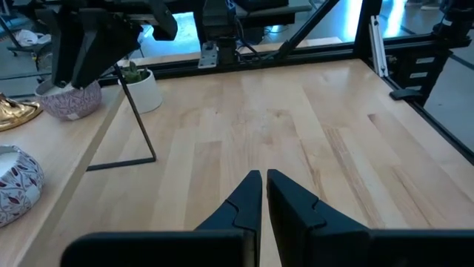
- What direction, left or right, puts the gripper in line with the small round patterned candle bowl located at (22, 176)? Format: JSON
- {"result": "left"}
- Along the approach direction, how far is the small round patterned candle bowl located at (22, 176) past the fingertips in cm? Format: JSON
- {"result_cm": 5.1}
